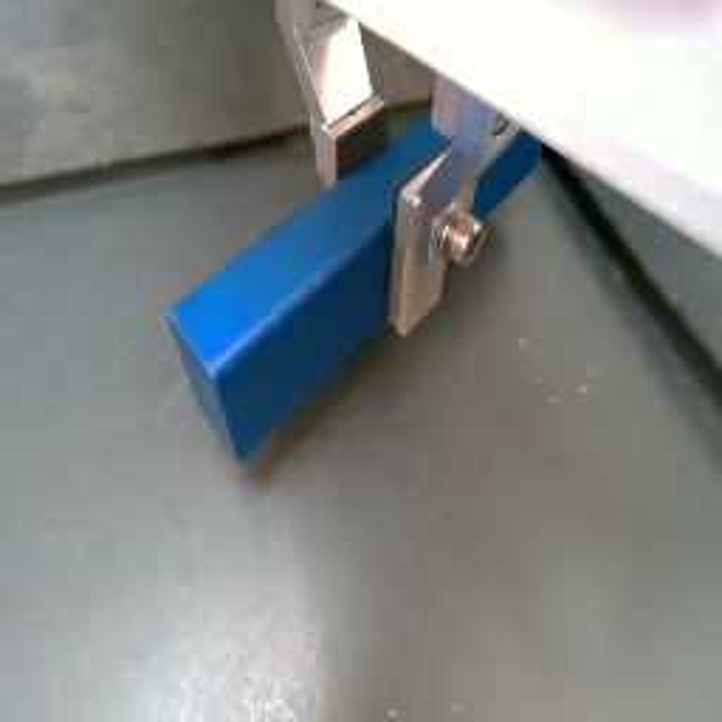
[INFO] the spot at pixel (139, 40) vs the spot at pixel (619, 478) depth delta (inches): 1.8
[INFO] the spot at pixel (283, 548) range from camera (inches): 5.0
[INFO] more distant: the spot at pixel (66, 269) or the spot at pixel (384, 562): spot at pixel (66, 269)
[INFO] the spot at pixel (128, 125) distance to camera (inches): 7.5
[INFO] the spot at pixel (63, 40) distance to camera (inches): 7.1
